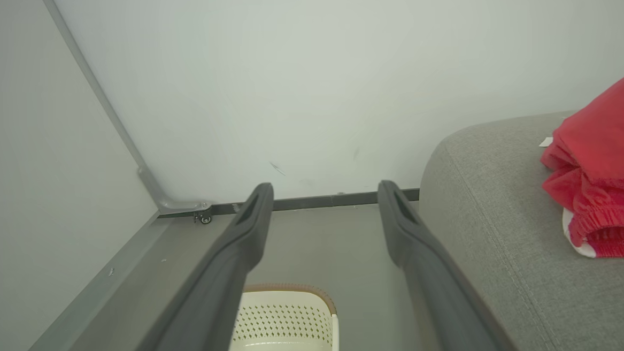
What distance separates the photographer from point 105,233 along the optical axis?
2.605 ft

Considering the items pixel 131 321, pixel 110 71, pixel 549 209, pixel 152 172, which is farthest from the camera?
pixel 152 172

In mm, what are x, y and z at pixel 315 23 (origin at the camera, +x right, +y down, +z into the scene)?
(9, -365, 669)

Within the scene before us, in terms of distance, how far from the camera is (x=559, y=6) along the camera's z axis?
55.9 cm

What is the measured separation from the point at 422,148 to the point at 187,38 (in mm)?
726

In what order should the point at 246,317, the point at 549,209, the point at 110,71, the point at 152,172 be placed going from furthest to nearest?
the point at 152,172
the point at 110,71
the point at 246,317
the point at 549,209

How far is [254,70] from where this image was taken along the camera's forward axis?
29.67 inches

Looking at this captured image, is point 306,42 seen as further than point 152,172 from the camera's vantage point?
No

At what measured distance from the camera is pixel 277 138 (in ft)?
2.794

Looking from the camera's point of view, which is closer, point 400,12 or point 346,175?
point 400,12

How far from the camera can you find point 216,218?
103.7 centimetres

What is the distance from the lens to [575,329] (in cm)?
18.2

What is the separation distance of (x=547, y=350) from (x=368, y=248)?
577mm

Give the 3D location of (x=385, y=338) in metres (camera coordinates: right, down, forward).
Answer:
(0.160, 0.355, 0.534)

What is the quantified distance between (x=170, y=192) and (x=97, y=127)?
1.065 ft

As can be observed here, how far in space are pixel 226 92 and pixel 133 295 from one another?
0.684m

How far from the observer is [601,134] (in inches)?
8.44

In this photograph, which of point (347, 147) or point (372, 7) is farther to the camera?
point (347, 147)

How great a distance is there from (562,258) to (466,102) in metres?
0.576

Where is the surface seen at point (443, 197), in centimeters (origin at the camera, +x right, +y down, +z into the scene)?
(20.9, 3.6, 41.6)

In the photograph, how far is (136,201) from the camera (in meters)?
0.929

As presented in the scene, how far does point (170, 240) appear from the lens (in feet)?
3.189

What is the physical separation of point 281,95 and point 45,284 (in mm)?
787
